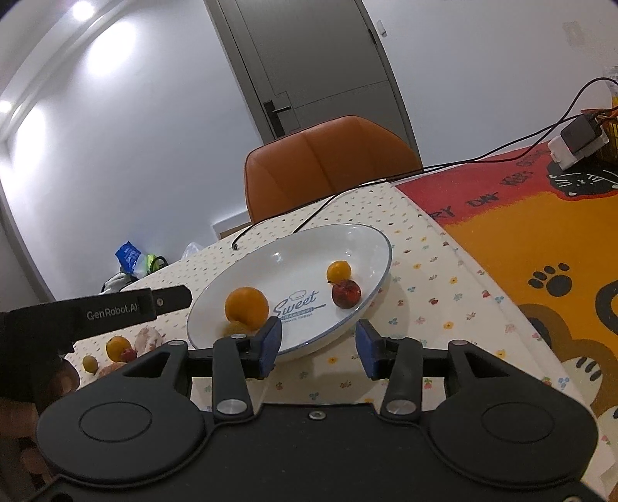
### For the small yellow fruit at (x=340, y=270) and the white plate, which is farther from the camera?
The white plate lies farther out.

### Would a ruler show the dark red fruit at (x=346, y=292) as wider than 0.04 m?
no

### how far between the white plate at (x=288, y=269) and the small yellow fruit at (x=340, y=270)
Approximately 0.085 m.

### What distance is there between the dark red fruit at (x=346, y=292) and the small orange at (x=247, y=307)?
Roughly 0.088 m in a straight line.

